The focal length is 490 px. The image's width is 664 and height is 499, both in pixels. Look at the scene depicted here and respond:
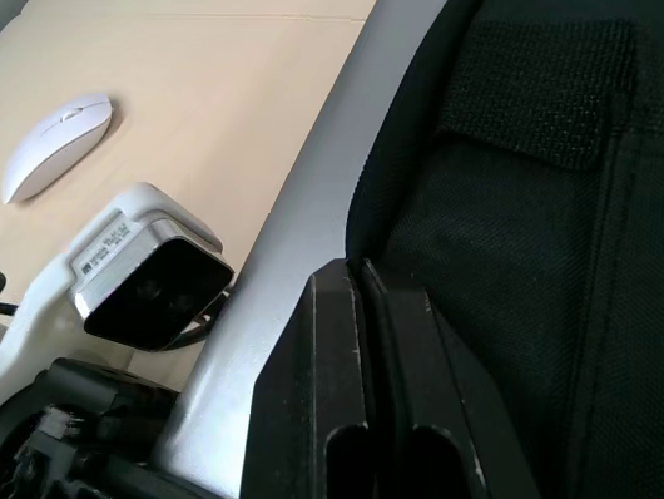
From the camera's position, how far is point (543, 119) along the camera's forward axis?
0.359 feet

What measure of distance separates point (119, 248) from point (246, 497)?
10.7cm

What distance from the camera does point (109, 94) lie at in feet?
1.20

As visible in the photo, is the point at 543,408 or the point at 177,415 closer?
the point at 543,408

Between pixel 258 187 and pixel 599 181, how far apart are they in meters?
0.17

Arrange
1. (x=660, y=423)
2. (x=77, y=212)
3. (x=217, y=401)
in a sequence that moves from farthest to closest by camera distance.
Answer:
1. (x=77, y=212)
2. (x=217, y=401)
3. (x=660, y=423)

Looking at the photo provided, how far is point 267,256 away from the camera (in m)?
0.15

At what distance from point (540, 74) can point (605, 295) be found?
0.176 ft

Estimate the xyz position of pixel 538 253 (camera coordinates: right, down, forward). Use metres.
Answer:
(0.039, 0.001, 0.096)

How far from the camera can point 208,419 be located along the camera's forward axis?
133 millimetres

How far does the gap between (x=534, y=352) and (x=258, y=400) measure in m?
0.05

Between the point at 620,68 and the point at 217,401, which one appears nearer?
the point at 620,68

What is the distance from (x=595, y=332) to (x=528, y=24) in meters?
0.08

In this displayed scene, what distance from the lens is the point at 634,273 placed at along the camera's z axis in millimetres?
86

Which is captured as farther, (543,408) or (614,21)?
(614,21)

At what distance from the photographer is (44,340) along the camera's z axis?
0.471 feet

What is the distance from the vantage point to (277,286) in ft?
0.47

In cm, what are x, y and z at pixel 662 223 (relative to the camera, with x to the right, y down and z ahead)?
(5.8, -0.5, 8.8)

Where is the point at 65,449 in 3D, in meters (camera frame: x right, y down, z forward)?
(-0.068, 0.051, 0.123)

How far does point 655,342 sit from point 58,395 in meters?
0.14

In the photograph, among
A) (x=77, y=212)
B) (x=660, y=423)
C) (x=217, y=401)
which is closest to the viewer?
(x=660, y=423)

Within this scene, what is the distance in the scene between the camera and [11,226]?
0.33m

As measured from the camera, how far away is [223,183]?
0.26 metres
